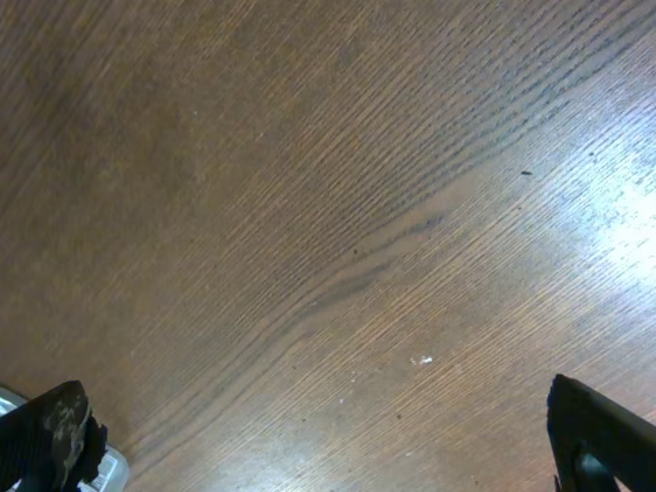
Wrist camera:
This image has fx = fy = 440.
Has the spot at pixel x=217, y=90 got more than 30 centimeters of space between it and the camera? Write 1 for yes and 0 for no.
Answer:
0
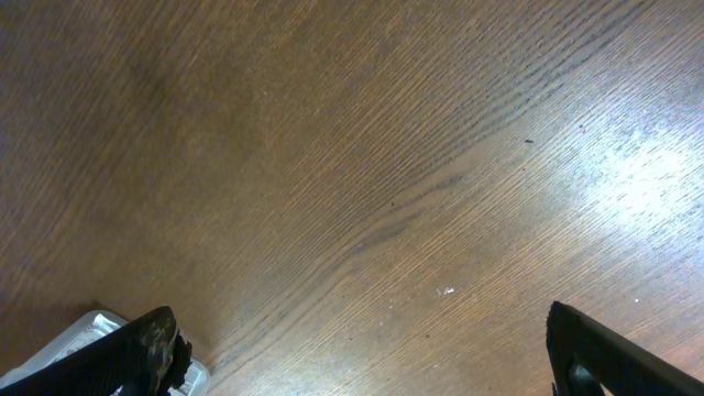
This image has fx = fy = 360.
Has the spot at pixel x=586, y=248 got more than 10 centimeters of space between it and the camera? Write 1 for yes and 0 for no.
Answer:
1
